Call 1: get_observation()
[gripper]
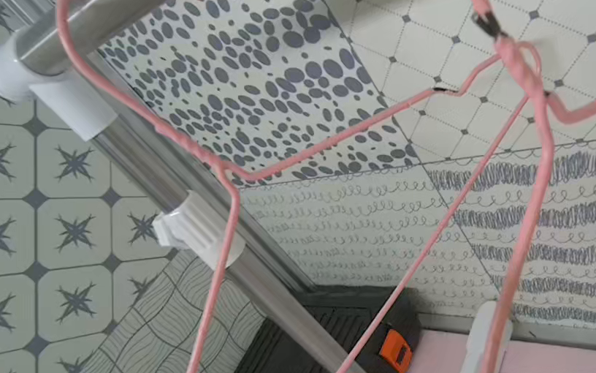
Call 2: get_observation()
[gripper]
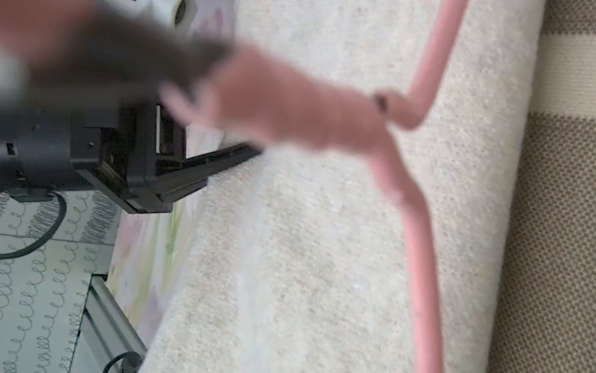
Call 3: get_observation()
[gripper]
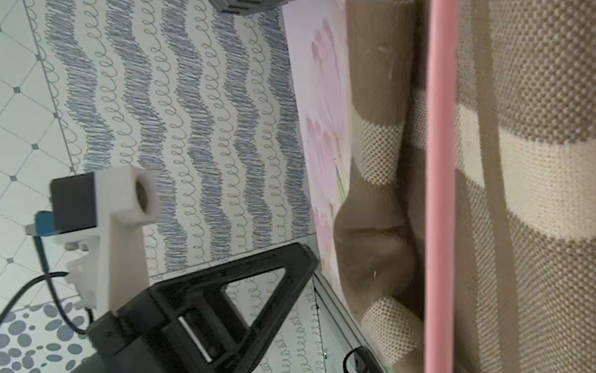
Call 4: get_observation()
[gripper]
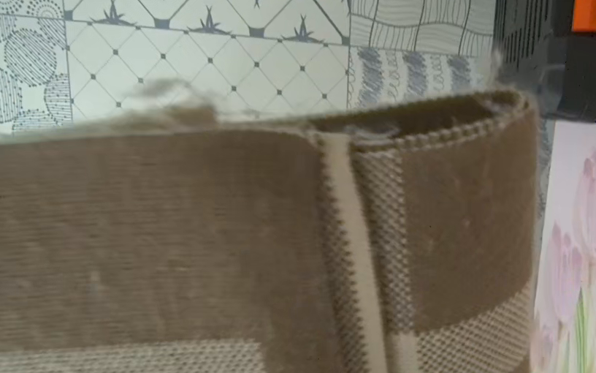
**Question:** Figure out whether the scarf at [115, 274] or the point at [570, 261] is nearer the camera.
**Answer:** the scarf at [115, 274]

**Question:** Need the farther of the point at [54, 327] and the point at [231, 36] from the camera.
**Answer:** The point at [231, 36] lies farther out.

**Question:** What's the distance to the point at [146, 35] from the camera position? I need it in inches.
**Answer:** I'd say 26.3 inches.

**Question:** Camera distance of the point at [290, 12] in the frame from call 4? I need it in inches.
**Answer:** Depth: 24.6 inches.

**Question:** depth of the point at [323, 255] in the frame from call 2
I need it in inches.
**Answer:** I'd say 8.1 inches.

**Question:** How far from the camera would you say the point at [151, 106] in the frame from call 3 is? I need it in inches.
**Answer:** The point at [151, 106] in the frame from call 3 sits about 26.2 inches away.

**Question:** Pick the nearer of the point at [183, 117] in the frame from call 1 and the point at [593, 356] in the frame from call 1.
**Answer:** The point at [593, 356] in the frame from call 1.

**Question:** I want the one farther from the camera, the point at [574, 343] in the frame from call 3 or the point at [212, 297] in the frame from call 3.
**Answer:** That would be the point at [212, 297] in the frame from call 3.

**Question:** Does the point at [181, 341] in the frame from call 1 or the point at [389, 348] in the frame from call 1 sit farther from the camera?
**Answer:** The point at [181, 341] in the frame from call 1 is the farther one.

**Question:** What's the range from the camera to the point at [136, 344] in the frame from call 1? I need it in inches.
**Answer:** That's 29.0 inches.

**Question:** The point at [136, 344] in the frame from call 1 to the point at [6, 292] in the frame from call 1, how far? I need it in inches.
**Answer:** Roughly 6.3 inches.

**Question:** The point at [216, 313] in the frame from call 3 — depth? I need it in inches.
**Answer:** About 11.6 inches from the camera.

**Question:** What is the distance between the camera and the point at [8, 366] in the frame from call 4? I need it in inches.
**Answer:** The point at [8, 366] in the frame from call 4 sits about 6.2 inches away.

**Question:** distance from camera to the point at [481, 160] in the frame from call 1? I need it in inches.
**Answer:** Its depth is about 17.8 inches.

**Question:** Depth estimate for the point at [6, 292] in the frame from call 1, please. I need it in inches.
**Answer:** 26.0 inches or so.

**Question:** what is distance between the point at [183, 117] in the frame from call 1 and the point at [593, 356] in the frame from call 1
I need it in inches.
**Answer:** It's about 23.3 inches.

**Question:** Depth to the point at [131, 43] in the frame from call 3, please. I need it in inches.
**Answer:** Roughly 25.4 inches from the viewpoint.

